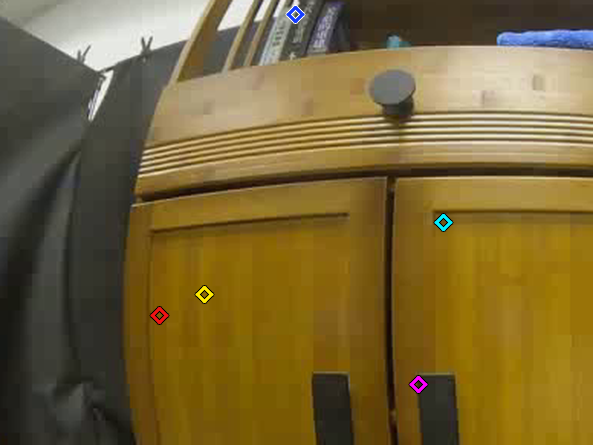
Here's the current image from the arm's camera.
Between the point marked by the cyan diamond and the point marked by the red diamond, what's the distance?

298 mm.

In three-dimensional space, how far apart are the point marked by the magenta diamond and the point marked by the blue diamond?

701 mm.

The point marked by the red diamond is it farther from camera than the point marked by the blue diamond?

No.

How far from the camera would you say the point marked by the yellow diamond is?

472 mm.

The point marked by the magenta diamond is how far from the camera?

361 mm.

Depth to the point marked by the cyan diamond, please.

406 mm.

